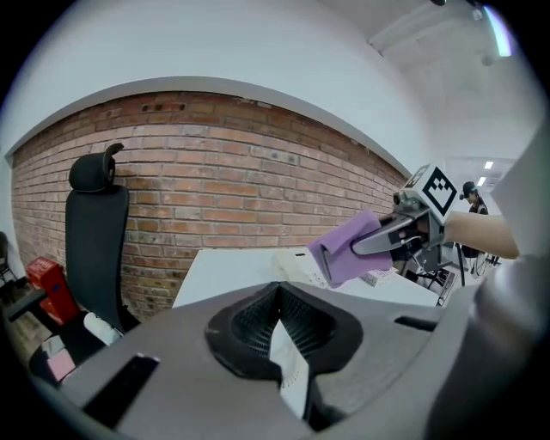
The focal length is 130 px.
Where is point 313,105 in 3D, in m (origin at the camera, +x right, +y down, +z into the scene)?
(0.160, -0.495, 0.446)

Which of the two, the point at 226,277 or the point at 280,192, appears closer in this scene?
the point at 226,277

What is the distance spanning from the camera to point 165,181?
1.422 feet

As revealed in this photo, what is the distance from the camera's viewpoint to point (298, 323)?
0.257 ft

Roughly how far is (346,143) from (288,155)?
0.441m

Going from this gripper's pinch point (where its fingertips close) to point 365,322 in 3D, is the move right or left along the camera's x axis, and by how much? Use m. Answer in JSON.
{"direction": "right", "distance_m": 0.035}

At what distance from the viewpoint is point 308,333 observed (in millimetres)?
68

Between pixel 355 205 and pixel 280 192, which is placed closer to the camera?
pixel 280 192

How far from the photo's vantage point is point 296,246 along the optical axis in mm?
697

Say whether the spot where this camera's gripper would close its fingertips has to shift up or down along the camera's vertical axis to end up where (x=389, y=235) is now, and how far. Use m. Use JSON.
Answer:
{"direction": "up", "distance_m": 0.030}

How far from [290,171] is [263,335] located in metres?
0.629

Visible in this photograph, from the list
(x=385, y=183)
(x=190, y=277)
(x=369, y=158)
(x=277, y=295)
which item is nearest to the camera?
(x=277, y=295)

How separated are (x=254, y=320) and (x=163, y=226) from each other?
0.611m

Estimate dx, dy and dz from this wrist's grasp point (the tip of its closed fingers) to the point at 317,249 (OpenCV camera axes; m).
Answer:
(0.062, -0.001, 0.102)

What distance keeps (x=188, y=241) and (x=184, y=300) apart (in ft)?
1.072

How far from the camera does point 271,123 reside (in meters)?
0.535

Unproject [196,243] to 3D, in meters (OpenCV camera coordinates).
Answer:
(-0.355, 0.110, 0.520)

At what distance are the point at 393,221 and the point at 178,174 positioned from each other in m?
0.683

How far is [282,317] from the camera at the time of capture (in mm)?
97

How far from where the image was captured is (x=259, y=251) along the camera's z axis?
60.6cm

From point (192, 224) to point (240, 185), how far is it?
268 millimetres

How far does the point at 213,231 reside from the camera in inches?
21.20

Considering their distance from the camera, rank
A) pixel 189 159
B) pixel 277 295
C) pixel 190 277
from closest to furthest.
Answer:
pixel 277 295
pixel 190 277
pixel 189 159

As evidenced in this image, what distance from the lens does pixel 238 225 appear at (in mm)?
572

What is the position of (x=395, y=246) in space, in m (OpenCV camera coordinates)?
(0.178, 0.041, 0.151)

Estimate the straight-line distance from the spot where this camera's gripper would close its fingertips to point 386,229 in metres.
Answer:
0.168

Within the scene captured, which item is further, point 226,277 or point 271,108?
point 271,108
